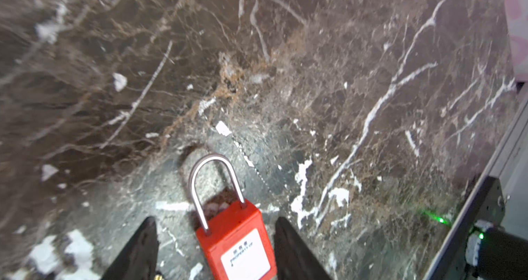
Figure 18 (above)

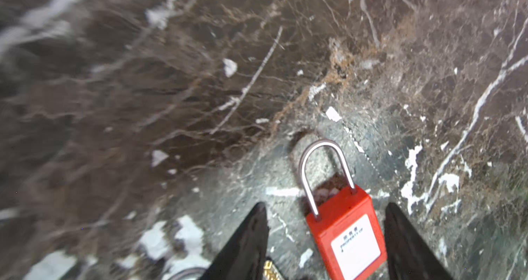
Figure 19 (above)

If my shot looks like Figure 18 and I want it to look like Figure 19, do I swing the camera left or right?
left
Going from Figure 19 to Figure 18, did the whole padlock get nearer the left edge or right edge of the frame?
left edge
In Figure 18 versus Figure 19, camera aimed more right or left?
right
